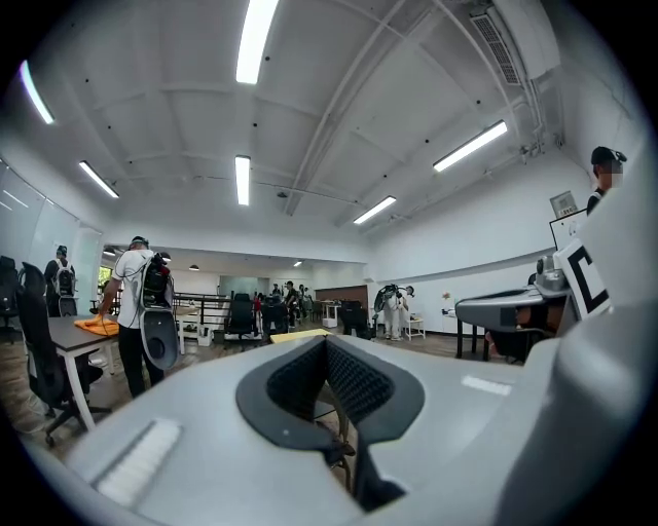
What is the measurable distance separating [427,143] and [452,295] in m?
3.191

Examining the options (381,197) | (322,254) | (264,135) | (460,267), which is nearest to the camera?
(264,135)

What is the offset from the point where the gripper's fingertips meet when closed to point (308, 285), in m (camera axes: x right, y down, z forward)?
(-0.618, 1.018, 6.262)

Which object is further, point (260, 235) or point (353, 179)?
point (260, 235)

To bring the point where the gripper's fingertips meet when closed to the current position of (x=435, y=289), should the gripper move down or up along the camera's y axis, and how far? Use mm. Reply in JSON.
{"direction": "down", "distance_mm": 682}

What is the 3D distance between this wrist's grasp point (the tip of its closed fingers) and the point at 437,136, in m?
3.316

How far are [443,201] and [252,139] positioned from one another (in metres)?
4.335

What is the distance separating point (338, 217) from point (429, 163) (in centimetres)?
284.0

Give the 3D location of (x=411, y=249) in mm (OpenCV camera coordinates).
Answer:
(2410, -282, 3904)

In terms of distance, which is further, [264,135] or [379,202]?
[379,202]

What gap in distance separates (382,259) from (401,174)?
2.704 metres

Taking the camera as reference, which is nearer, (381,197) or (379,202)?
(379,202)

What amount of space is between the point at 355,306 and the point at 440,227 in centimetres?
292.2

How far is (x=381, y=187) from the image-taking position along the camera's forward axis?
322.1cm

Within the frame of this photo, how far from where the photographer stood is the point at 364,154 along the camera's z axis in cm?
248.5

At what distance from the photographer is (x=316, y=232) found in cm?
459.8

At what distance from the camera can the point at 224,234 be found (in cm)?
346.0

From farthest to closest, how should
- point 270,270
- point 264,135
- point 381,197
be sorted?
point 270,270 > point 381,197 > point 264,135

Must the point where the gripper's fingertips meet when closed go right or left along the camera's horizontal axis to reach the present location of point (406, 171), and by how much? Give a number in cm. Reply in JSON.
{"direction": "right", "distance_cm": 167.8}

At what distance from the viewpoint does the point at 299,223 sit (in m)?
4.423

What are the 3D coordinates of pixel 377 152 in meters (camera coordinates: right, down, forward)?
(0.985, -1.945, 2.407)

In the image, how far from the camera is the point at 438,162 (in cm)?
178.9

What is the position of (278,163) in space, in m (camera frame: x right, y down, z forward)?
(-0.908, -1.917, 2.756)

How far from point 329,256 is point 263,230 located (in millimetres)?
2011

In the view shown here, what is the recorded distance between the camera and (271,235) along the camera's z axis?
157.53 inches

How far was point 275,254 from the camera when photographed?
3942 millimetres

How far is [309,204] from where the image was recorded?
13.312 ft
